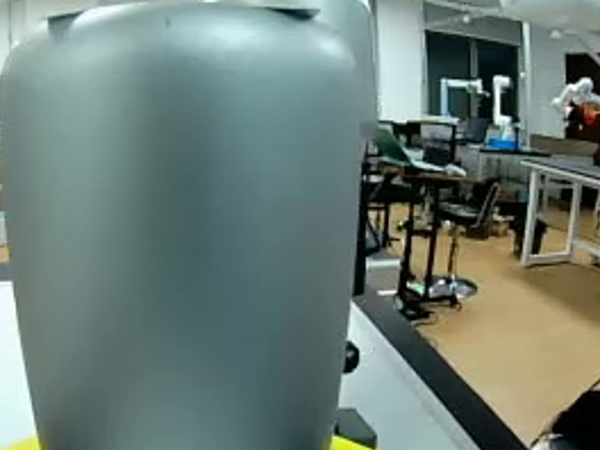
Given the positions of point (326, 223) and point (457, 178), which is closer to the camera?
point (326, 223)

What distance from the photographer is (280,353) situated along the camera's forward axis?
0.070m

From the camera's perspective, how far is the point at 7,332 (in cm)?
46.1

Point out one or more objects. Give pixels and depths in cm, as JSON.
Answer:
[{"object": "probe", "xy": [182, 414], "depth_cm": 6.5}]

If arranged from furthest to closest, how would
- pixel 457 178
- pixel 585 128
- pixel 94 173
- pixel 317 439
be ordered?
1. pixel 585 128
2. pixel 457 178
3. pixel 317 439
4. pixel 94 173

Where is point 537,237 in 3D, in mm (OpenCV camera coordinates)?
(1831, 62, 3358)

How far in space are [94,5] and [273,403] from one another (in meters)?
5.457

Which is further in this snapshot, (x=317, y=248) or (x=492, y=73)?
(x=492, y=73)

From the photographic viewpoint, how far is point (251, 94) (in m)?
0.062

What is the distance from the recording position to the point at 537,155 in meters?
3.982

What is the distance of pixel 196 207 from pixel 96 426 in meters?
0.038

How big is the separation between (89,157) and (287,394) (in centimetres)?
4.6

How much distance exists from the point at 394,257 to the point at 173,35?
2414 mm

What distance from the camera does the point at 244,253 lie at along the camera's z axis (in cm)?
6.5

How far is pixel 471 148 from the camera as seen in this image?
13.344ft

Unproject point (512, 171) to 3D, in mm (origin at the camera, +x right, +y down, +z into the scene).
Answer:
(2147, -549, 4471)

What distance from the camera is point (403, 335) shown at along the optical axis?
0.526 meters

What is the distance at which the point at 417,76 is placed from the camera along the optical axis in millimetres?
5533
